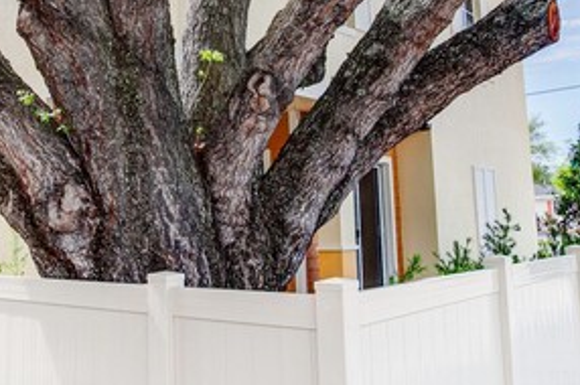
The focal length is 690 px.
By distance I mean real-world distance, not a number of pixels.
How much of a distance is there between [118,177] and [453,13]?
92.8 inches

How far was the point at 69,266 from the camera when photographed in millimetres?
4033

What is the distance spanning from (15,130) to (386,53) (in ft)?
7.76

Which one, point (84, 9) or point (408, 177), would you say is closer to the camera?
point (84, 9)

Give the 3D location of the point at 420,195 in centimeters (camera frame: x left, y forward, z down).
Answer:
(-195, 1087, 1)

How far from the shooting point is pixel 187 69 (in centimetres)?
478

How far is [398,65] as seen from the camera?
447 cm

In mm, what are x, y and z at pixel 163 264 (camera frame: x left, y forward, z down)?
(725, 3901, 401)

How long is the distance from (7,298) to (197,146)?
1.52m

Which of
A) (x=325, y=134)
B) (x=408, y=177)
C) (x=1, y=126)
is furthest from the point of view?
(x=408, y=177)

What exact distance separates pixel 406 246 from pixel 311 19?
720cm

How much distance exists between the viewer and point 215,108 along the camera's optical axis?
4.47m

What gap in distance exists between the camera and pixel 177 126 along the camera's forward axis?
13.7 ft

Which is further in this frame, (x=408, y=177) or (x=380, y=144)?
(x=408, y=177)

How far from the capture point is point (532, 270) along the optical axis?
4.99 m

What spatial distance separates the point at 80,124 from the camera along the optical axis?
12.8ft

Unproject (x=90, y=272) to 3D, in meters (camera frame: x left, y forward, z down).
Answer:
(1.17, 3.97, 0.46)

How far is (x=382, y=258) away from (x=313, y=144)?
21.1 ft

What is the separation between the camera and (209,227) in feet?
13.6

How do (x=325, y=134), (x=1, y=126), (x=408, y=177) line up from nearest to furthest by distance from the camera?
1. (x=1, y=126)
2. (x=325, y=134)
3. (x=408, y=177)

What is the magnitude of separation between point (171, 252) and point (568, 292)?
10.8 ft

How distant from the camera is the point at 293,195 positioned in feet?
14.6
